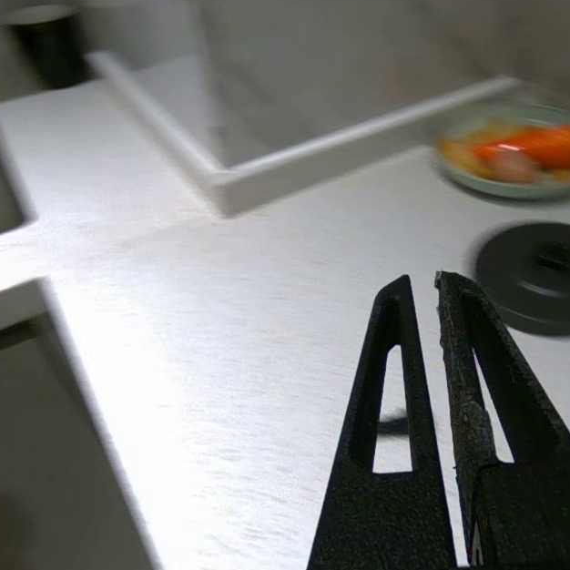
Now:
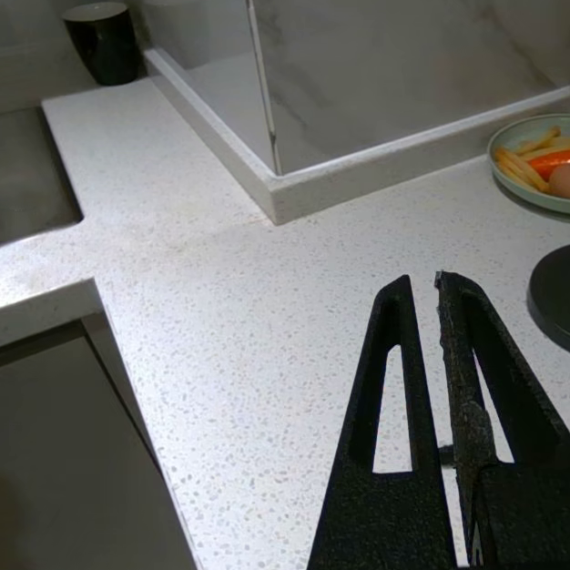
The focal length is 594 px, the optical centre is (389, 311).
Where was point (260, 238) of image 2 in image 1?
[209, 231]
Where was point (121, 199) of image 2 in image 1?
[70, 200]
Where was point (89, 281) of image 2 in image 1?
[41, 280]
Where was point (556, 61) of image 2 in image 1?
[494, 53]
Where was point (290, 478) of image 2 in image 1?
[242, 456]
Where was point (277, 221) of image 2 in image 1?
[225, 215]
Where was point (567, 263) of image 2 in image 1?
[507, 244]
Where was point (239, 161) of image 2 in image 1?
[187, 158]
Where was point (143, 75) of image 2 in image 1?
[90, 77]
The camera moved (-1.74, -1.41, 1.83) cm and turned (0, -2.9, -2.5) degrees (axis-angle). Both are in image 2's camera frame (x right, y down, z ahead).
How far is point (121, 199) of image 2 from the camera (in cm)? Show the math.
Same point in image 1: (70, 200)
Lens distortion: small
With the camera's turn undone = (70, 200) rotated by (0, 2.9, 2.5) degrees = (113, 190)
Shift in y = 190 − 199 = -9 px, too small to triangulate
Estimated depth ≈ 63.0 cm
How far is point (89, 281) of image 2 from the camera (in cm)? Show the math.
Same point in image 1: (41, 280)
Lens distortion: small
With the camera's turn undone = (41, 280) rotated by (0, 2.9, 2.5) degrees = (82, 267)
Shift in y = 267 − 281 = -14 px
Pixels from centre = 267 − 311 = -44 px
Depth = (focal length × move down − pixels from centre × move ahead) / shift = (594 × (-1.41) − (-44) × 1.83) / (-14) = (-837.54 − (-80.52)) / (-14) = -757.02 / (-14) = 54.1 cm
